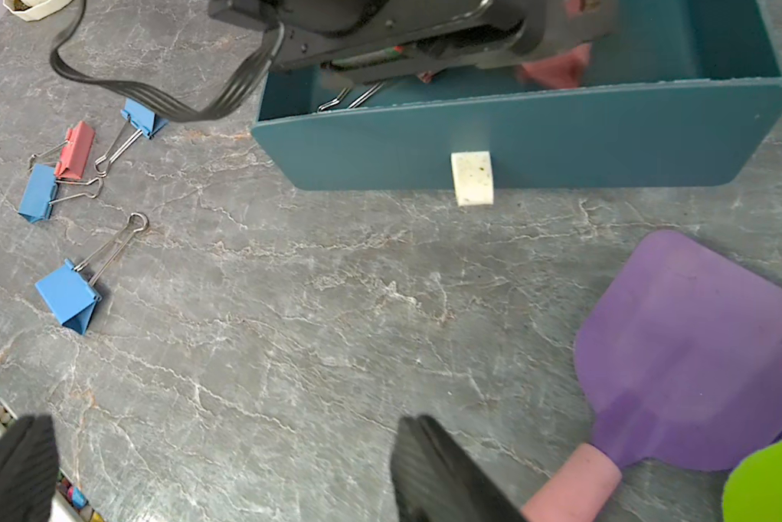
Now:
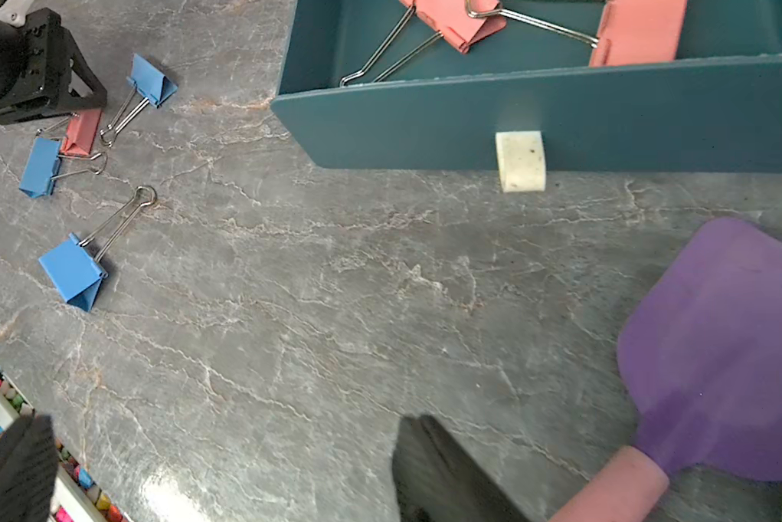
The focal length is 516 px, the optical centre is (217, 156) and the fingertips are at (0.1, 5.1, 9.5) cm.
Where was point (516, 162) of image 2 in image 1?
[467, 179]
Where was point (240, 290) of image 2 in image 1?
[228, 310]
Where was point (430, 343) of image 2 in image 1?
[405, 355]
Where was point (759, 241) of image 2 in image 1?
[694, 251]
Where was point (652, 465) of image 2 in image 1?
[605, 460]
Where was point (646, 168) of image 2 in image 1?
[585, 184]
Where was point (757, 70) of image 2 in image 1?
[659, 95]
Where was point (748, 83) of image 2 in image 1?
[654, 107]
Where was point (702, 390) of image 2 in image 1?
[650, 389]
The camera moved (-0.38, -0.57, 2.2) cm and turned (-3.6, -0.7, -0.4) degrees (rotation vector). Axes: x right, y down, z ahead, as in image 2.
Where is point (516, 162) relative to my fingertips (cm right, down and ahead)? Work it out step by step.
Match in image 1: (467, 179)
Lens distortion: small
With the camera's turn undone = (467, 179) rotated by (3.6, 0.7, 0.4) degrees = (475, 148)
Disparity in x = 475 - 516 = -41 px
Pixels from centre = 475 - 217 = 258 px
Depth = (focal length * move right - pixels from centre * move ahead) / disparity = (516 * (-0.38) - 258 * 2.2) / (-41) = (-196.08 - 567.6) / (-41) = -763.68 / (-41) = 18.6 cm
Right of the camera = (x - centre x) * depth / focal length = (516 - 217) * 18.6 / 516 = 10.8 cm
Down from the camera = (y - centre y) * depth / focal length = (162 - 156) * 18.6 / 516 = 0.2 cm
Offset = (right, down, depth) - fingertips = (10.8, 0.2, 18.6) - (0.1, 5.1, 9.5) = (10.7, -4.9, 9.1) cm
Would closing now pinch that exact spot? no
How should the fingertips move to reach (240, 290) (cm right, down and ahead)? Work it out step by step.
Match in image 1: (228, 310)
Lens distortion: small, but non-square pixels can throw off triangulation
Estimated depth: about 33.2 cm
Right of the camera: about 1.5 cm
Down from the camera: about 8.1 cm
Offset = (right, down, depth) - fingertips = (1.5, 8.1, 33.2) - (0.1, 5.1, 9.5) = (1.4, 3.0, 23.7) cm
Would closing now pinch that exact spot? no
